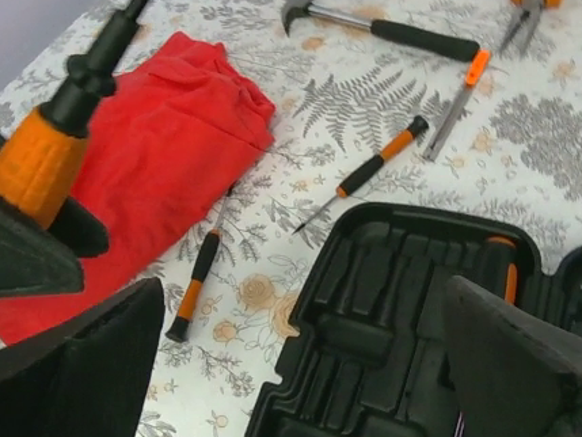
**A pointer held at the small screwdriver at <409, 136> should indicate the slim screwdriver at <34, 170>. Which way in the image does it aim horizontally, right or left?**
Left

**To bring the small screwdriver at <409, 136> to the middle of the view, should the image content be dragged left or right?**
Left

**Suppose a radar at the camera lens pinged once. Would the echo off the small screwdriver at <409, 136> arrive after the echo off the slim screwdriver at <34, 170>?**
Yes

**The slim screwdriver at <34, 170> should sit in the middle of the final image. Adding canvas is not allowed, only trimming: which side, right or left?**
Right

